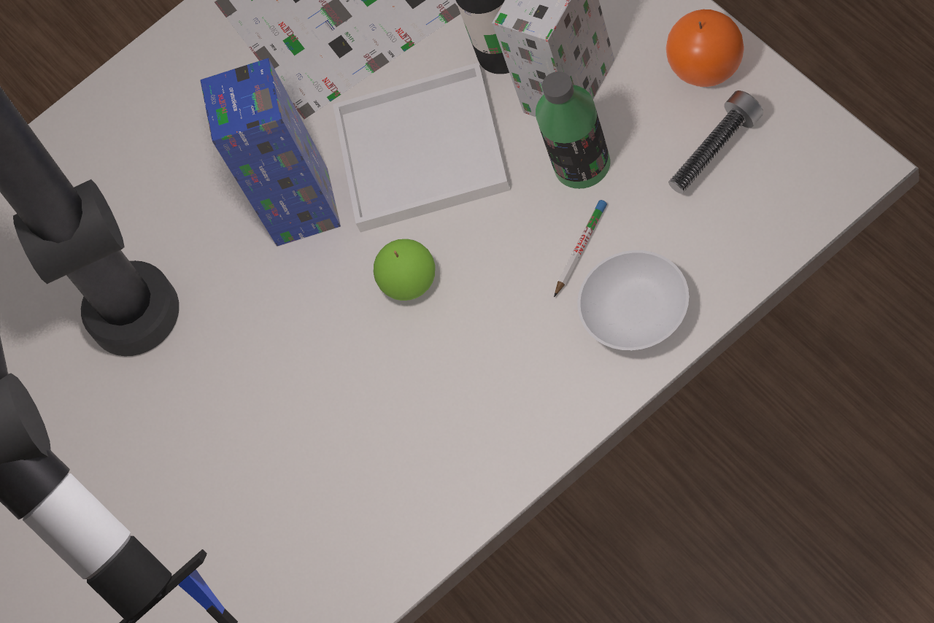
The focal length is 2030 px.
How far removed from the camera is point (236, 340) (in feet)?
7.00

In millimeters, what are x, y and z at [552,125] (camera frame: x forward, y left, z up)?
(2032, -86, 187)

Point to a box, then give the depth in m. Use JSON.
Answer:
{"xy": [553, 44], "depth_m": 2.029}

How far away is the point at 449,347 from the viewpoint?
2077mm

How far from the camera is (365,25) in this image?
7.494 feet

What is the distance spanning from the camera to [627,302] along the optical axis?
80.80 inches

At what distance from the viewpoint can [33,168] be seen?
1.89m

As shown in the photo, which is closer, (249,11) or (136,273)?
(136,273)

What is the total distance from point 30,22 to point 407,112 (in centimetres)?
132.6

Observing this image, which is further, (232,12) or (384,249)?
(232,12)

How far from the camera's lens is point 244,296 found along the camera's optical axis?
7.077 feet

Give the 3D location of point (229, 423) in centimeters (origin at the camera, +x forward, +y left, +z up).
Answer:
(209.2, 24.5, -11.6)

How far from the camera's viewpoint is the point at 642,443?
2.77 meters

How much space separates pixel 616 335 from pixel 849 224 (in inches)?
10.29

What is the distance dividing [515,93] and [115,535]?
2.448 feet

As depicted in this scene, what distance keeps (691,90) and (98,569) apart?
33.36 inches

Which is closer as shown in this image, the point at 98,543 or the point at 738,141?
the point at 98,543

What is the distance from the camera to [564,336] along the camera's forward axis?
205.5 cm
